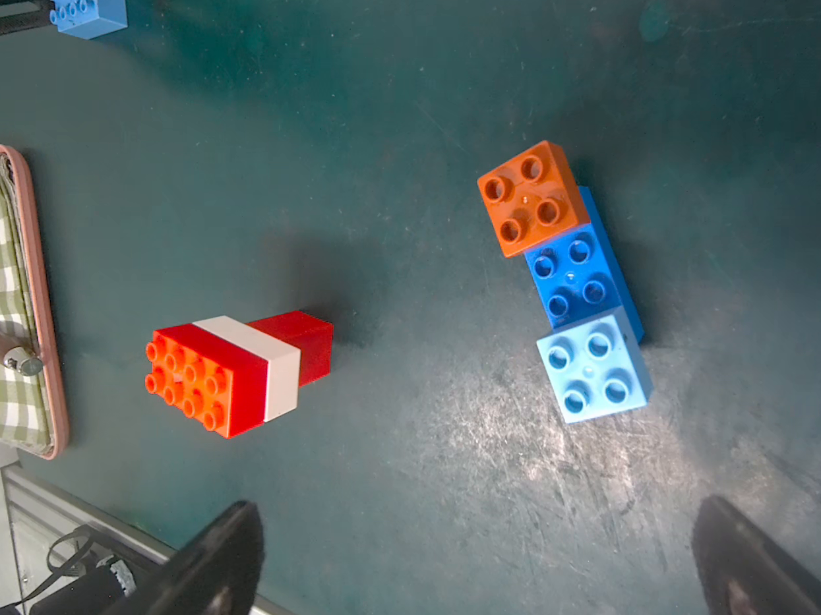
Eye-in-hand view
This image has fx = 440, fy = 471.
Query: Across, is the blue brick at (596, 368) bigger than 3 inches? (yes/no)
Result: No.
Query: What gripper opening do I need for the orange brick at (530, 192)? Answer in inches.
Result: Around 1.3 inches, I'd say.
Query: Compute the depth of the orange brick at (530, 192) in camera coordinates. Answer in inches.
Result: Around 6.6 inches.
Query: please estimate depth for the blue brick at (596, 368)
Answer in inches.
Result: The blue brick at (596, 368) sits about 6.4 inches away.
